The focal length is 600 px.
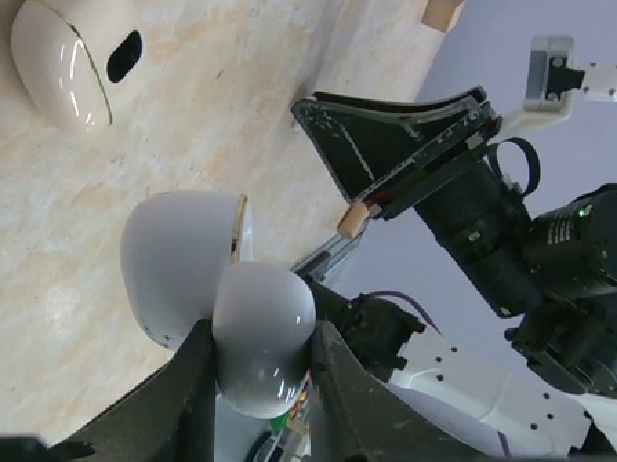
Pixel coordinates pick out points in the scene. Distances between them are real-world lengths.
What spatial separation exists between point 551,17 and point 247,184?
59.6cm

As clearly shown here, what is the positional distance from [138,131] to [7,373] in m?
0.12

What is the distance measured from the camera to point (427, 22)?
657 mm

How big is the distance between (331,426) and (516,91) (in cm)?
84.6

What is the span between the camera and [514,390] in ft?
2.03

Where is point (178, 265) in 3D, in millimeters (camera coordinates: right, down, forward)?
(-29, 8, 131)

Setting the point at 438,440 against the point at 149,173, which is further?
the point at 149,173

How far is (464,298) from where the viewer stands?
970 mm

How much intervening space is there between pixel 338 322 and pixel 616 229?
14.63 inches

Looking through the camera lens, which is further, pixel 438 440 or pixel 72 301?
pixel 72 301

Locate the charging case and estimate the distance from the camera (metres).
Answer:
(175, 259), 0.131 metres

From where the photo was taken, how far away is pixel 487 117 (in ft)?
1.27

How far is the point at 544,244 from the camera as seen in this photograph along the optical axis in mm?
374

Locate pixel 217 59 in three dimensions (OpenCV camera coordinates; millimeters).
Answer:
(-46, -86, 300)

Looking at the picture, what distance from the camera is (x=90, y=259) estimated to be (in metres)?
0.28

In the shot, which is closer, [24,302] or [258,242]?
[24,302]

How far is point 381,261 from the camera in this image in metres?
1.00

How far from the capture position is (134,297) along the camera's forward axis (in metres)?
0.14
